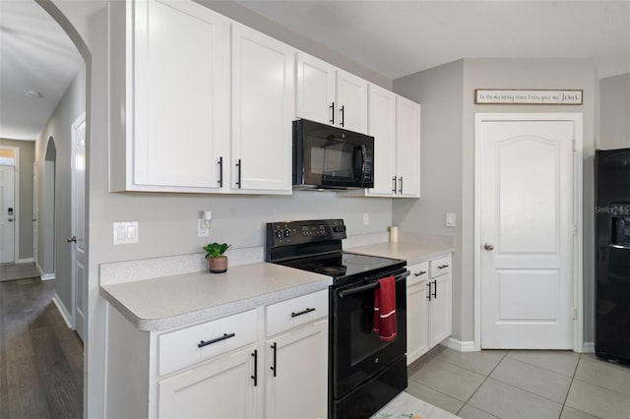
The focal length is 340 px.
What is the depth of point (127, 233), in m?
1.732
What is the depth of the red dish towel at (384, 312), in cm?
199.3
